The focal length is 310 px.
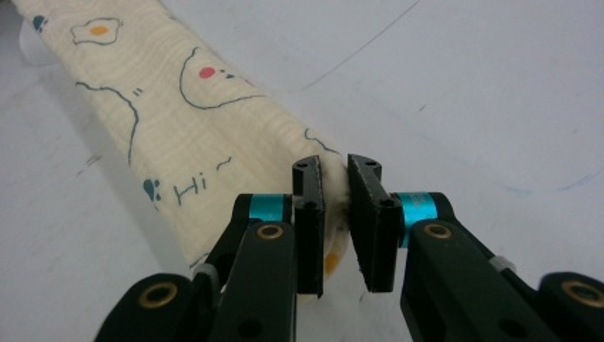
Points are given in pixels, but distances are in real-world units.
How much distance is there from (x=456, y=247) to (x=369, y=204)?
0.078 ft

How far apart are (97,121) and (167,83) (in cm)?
6.2

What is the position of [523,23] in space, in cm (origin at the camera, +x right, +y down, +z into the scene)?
(12.8, -8.5, 17.7)

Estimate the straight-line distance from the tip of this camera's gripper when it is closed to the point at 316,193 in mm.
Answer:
32

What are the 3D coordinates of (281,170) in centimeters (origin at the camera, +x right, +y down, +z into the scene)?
(-0.8, 0.0, 12.4)

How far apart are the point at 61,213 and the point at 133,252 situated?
0.053 meters

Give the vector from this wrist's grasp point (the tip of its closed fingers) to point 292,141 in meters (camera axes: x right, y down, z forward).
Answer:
(-0.012, -0.018, 0.010)

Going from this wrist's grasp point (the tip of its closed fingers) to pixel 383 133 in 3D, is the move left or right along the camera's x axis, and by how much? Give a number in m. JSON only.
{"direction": "right", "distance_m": 0.033}

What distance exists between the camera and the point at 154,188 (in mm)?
135

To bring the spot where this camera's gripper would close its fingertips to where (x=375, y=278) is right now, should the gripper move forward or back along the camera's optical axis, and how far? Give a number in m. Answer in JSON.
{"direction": "back", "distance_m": 0.032}

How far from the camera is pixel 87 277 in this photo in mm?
144

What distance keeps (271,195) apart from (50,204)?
152 mm

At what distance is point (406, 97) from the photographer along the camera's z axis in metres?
0.165

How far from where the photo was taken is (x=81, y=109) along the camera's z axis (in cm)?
19.8

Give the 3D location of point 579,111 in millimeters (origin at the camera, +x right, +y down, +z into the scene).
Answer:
(133, -28, 147)

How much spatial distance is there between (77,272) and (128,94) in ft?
0.304

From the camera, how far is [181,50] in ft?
0.566

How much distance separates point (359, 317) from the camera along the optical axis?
0.395ft

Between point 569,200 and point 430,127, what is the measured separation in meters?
0.064

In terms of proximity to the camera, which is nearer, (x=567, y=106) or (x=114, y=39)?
(x=567, y=106)

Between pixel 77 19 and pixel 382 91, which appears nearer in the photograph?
pixel 382 91

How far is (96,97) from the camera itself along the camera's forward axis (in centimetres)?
16.8

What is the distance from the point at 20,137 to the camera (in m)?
0.194

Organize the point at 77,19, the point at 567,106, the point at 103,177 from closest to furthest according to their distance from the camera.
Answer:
the point at 567,106 → the point at 103,177 → the point at 77,19

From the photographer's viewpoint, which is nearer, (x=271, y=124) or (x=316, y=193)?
(x=316, y=193)

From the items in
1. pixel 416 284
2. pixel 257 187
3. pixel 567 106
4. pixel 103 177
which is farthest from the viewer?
pixel 103 177

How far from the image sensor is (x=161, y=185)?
0.438 feet
